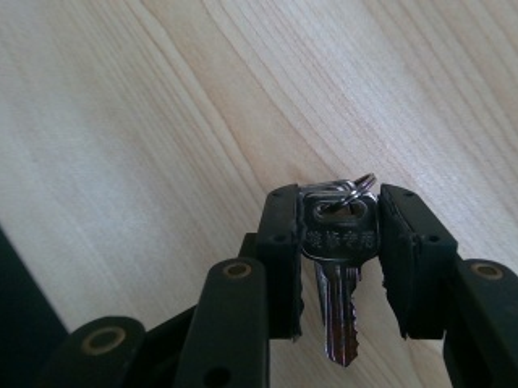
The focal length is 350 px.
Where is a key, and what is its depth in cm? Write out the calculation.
Location: (340, 243)
Opposite edges: (339, 189), (339, 364)
Size in the image = 364 - 189 = 175 px
True size ~ 4.5 cm
Distance = focal length * true size / size in the image = 350 * 4.5 / 175 = 9.0 cm
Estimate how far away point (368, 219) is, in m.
0.090
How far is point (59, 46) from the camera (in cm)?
12.9
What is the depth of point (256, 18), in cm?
12.9
